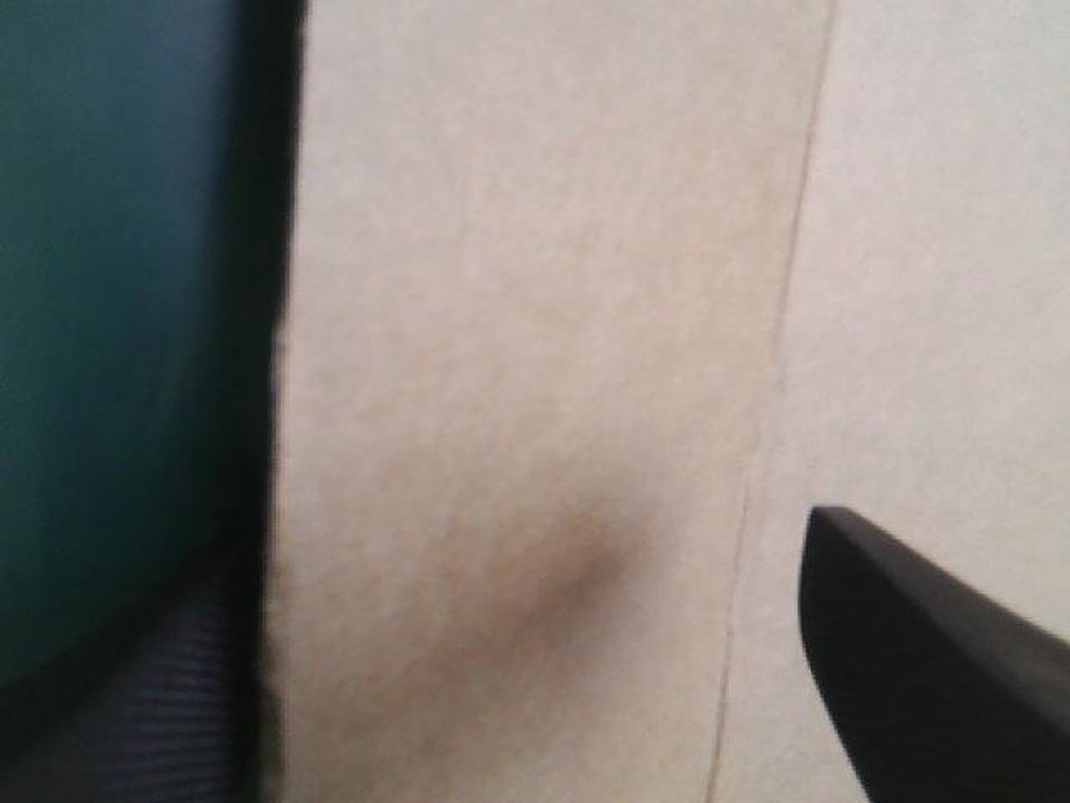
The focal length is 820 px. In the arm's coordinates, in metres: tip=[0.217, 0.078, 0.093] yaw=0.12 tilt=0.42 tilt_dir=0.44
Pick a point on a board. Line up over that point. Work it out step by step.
Board: pixel (504, 335)
Going straight down, the gripper lands at: (516, 553)
Gap right in the picture ≈ 0.000 m
Gap up in the picture ≈ 0.034 m
Picture right, in the arm's axes = (cos(yaw), sin(yaw)) = (cos(0.12), sin(0.12)) = (0.993, 0.120)
Picture up, in the arm's axes = (-sin(yaw), cos(yaw)) = (-0.120, 0.993)
Move = gap right * picture right + gap up * picture up = 0.000 * (0.993, 0.120) + 0.034 * (-0.120, 0.993) = (-0.004, 0.034) m
Goal = tip + move = (0.217, 0.078) + (-0.004, 0.034) = (0.213, 0.112) m
Length of the move = sqrt((-0.004)^2 + 0.034^2) = 0.034 m
Lined up to begin with (within 0.02 m)? 0.034 >= 0.02, so no
